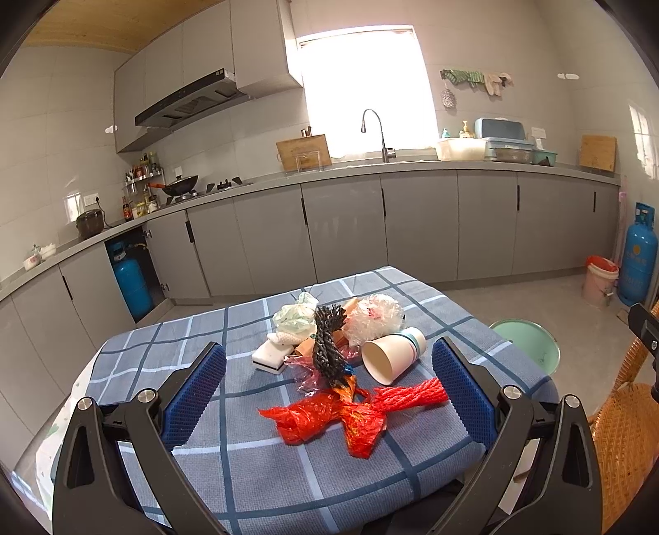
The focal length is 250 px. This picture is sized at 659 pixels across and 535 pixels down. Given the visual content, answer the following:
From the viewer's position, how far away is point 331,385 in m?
0.334

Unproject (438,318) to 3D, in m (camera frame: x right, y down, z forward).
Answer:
(0.224, 0.096, 0.471)

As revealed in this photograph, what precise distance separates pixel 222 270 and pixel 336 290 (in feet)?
3.970

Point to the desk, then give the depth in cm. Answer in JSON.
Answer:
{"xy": [288, 473], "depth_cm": 22.8}

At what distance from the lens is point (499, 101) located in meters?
1.317

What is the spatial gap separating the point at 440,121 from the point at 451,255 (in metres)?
1.025

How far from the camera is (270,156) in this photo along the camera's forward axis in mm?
1800

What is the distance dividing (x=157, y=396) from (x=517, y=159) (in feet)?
5.740

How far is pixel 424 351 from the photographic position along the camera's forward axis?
37.3 cm

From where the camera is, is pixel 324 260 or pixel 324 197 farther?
pixel 324 260

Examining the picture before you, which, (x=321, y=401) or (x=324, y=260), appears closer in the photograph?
(x=321, y=401)

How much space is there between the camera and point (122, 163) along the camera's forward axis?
167.6 cm

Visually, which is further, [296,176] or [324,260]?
[324,260]

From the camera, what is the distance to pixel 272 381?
382 millimetres

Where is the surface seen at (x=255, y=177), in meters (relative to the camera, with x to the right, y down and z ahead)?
(-0.567, -0.742, 1.881)

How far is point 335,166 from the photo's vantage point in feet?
5.603

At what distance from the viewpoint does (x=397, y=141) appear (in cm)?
162.6

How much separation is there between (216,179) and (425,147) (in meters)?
1.695

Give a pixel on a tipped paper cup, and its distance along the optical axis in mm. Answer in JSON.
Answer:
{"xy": [391, 356], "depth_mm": 329}
